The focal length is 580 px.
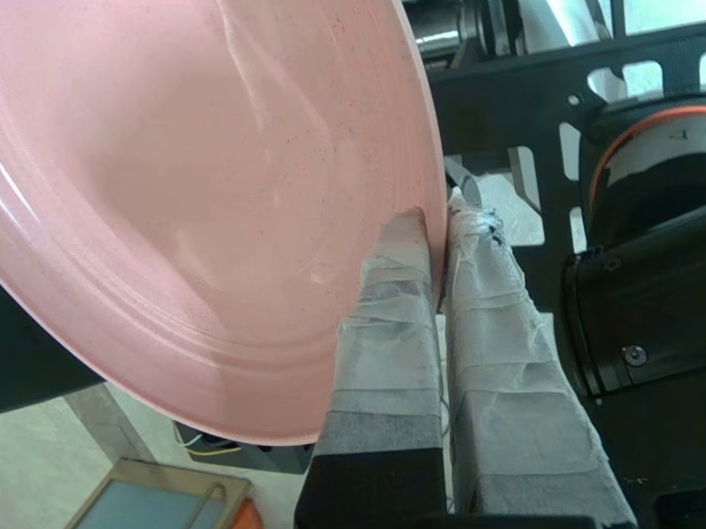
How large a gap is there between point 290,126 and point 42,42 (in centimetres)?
9.1

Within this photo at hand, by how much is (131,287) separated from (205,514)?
2362 mm

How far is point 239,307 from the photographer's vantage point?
22.9 cm

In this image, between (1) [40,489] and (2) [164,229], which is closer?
(2) [164,229]

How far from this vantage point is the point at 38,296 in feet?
0.738

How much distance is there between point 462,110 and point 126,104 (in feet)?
0.567

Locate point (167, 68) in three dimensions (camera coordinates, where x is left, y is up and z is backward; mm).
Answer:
(61, 65, -194)

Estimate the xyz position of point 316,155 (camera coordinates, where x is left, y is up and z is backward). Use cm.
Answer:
(1.1, 3.4, -18.3)

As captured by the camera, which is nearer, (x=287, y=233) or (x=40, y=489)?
(x=287, y=233)

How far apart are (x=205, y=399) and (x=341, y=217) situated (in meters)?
0.093

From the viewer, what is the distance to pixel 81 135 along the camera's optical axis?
216 mm

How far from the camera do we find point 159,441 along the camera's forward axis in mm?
2505

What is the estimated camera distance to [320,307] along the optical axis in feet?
0.684

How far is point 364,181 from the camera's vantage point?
0.563 feet

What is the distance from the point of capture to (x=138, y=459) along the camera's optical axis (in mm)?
2694

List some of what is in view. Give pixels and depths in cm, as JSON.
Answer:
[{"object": "plate", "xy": [150, 153], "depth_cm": 21.6}]

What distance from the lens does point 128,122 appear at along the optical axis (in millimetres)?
211
